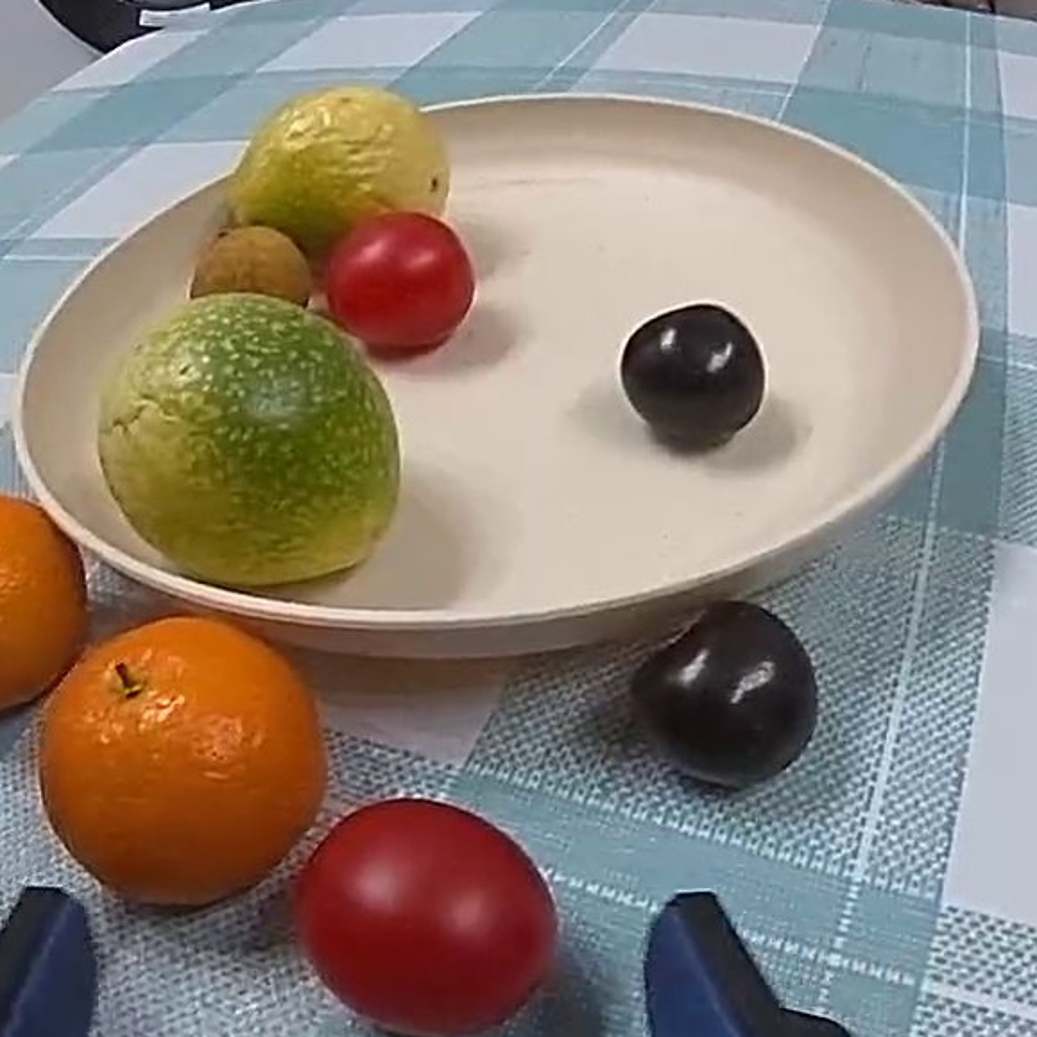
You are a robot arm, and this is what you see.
Does the red tomato stretch wider than 2 centimetres? Yes
Which is closer: the dark plum, the cream plate? Pretty sure it's the dark plum.
